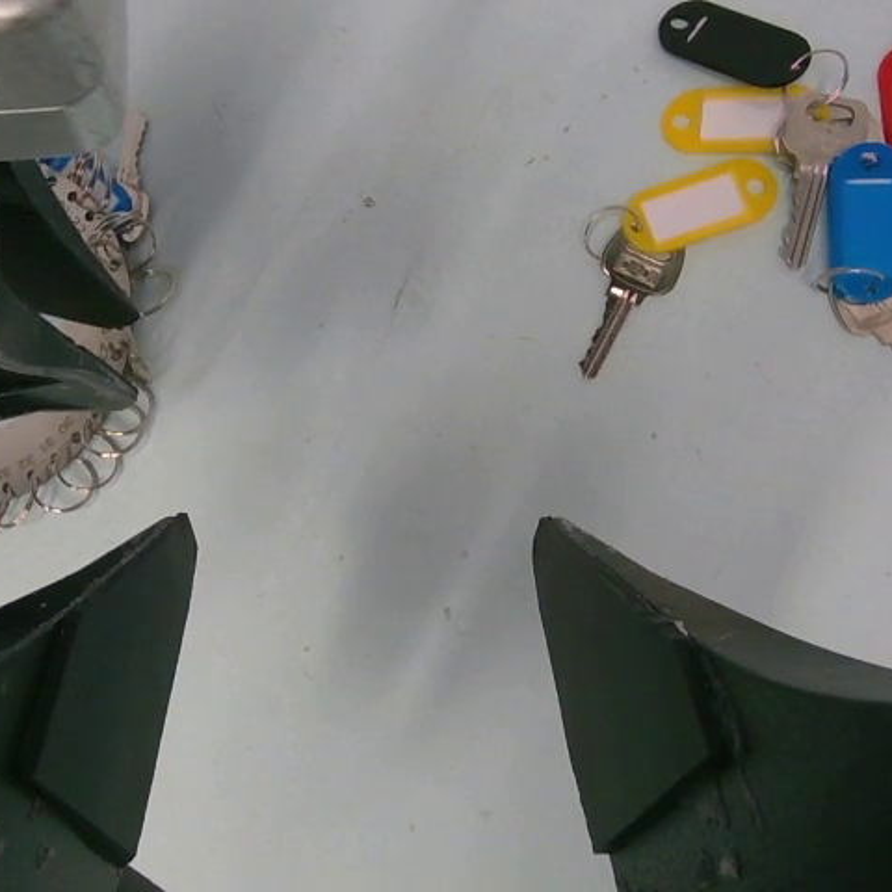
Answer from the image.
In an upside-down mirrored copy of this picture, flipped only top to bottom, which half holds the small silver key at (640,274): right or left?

Right.

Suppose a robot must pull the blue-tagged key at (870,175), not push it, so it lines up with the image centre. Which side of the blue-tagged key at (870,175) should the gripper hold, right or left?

Left.

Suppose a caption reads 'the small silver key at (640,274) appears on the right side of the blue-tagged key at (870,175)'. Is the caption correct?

No.

